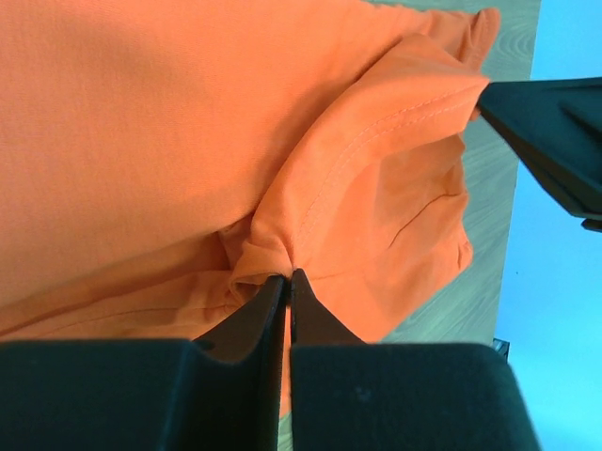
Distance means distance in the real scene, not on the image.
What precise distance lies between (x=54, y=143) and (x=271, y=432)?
96 mm

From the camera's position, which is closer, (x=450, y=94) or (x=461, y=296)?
(x=450, y=94)

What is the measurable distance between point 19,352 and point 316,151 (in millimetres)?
137

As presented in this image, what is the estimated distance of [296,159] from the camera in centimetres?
15.5

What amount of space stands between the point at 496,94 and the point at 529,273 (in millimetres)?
409

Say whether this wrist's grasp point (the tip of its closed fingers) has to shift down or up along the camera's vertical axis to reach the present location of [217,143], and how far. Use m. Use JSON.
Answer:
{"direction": "up", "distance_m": 0.051}

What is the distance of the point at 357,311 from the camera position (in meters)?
0.220

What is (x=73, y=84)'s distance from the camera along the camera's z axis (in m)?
0.103

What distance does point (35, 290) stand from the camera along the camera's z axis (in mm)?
105

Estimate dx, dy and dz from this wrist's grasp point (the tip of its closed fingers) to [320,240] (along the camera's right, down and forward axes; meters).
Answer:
(0.014, -0.014, 0.029)

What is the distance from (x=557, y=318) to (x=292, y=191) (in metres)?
0.504

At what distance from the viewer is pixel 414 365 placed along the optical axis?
3.2cm

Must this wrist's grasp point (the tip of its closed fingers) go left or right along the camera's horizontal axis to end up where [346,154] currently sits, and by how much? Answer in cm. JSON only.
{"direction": "right", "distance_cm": 2.6}

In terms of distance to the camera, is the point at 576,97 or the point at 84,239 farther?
the point at 576,97

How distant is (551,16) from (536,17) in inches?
1.29

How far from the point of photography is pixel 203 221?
137mm

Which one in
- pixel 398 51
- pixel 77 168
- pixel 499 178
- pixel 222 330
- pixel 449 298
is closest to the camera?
pixel 222 330

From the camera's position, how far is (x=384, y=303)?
0.240 meters

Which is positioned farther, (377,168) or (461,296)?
(461,296)

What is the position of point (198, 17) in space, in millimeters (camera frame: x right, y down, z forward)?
(-36, -72, 124)

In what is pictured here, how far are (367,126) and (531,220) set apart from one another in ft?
1.314

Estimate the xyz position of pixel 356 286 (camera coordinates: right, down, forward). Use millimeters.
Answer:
(31, 33, 217)

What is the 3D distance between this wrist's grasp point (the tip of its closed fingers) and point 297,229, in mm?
20

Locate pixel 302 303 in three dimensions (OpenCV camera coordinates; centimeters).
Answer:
(0.0, 2.1, 10.4)

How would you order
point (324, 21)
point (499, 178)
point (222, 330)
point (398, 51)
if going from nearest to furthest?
1. point (222, 330)
2. point (324, 21)
3. point (398, 51)
4. point (499, 178)

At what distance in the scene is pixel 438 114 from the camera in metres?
0.175

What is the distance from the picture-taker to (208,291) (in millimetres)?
147
